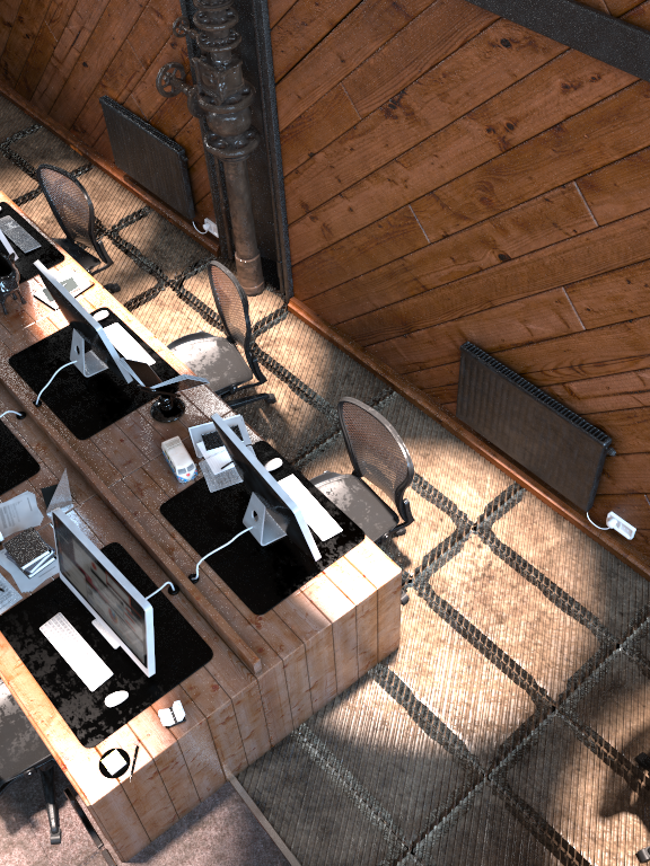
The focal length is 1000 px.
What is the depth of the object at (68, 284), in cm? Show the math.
Edge pixels: (31, 293), (92, 285)
Physical size ≈ 37.9 cm
Size in pixels = sqrt((92 - 31)^2 + (293 - 285)^2) = 62 px
Depth = focal length * physical size / size in pixels = 1000 * 37.9 / 62 = 611.3 cm
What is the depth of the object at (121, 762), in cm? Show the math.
Edge pixels: (99, 762), (136, 762)
Physical size ≈ 15.7 cm
Size in pixels = 136 - 99 = 37 px
Depth = focal length * physical size / size in pixels = 1000 * 15.7 / 37 = 424.3 cm
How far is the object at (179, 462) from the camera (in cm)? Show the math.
Edge pixels: (167, 439), (191, 480)
Physical size ≈ 24.8 cm
Size in pixels = sqrt((191 - 167)^2 + (480 - 439)^2) = 48 px
Depth = focal length * physical size / size in pixels = 1000 * 24.8 / 48 = 516.7 cm
